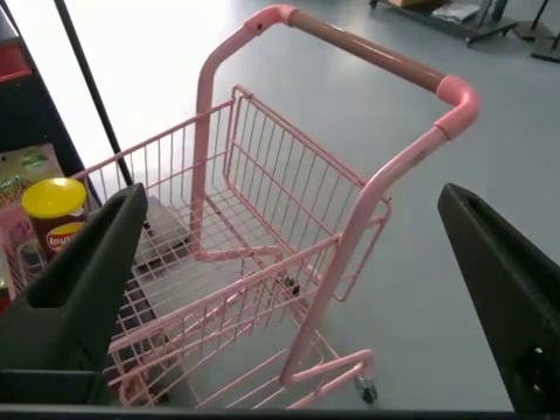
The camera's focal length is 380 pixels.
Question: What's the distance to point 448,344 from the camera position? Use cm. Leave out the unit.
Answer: 119.5

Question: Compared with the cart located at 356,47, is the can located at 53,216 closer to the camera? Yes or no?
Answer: yes

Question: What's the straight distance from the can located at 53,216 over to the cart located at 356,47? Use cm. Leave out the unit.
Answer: 46.6

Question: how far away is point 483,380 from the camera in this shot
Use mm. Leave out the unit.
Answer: 1124

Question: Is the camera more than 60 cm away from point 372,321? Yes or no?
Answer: yes

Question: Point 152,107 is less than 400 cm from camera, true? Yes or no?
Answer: yes

